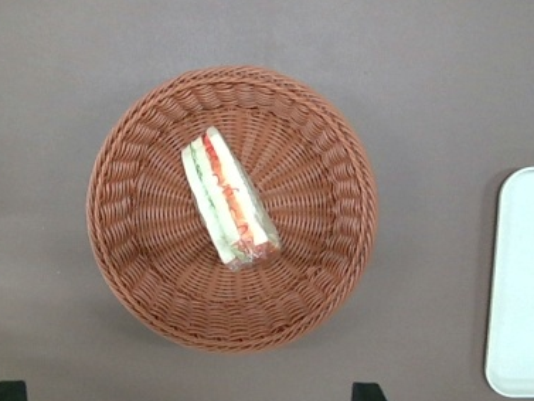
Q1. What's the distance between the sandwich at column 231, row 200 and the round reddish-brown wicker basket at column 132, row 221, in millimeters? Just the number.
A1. 144

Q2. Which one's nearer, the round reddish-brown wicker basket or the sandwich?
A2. sandwich

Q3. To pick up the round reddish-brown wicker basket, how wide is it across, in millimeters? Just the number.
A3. 293

